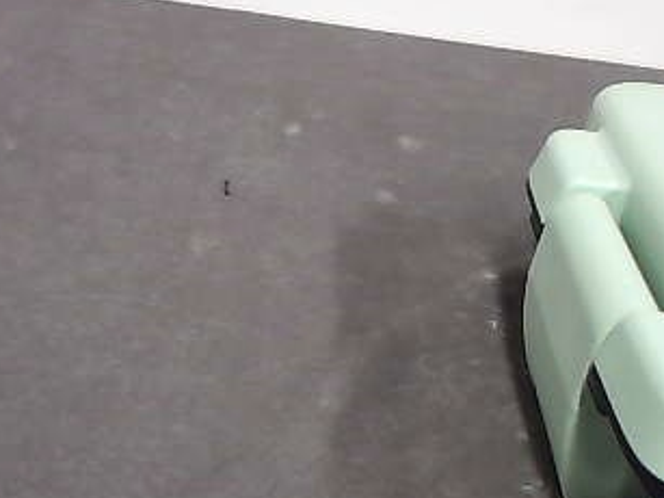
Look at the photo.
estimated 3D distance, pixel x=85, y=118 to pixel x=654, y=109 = 0.280 m
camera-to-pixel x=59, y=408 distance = 0.308 m
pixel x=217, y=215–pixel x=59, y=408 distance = 0.144 m
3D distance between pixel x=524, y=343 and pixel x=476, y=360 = 0.026 m
